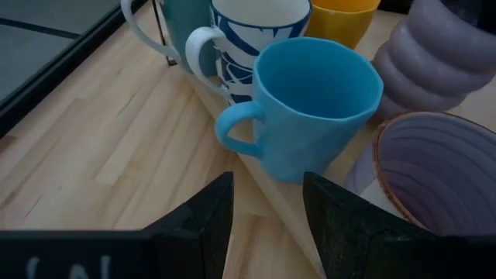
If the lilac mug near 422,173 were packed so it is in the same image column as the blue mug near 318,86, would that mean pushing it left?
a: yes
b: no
a
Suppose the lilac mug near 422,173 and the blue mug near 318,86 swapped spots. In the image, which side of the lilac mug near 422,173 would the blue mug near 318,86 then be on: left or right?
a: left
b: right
b
